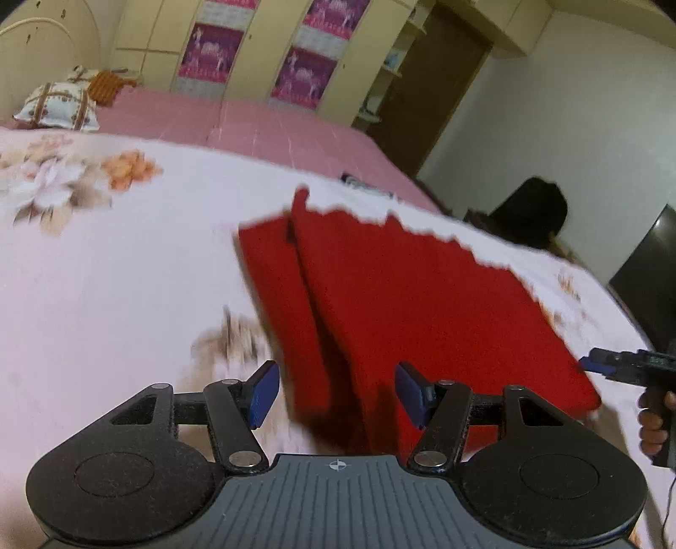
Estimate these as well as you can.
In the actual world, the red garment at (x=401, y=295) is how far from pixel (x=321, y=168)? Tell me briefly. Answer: The red garment at (x=401, y=295) and pixel (x=321, y=168) sit about 95cm from each other.
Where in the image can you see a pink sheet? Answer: (x=253, y=122)
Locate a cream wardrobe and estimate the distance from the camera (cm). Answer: (x=262, y=46), 171cm
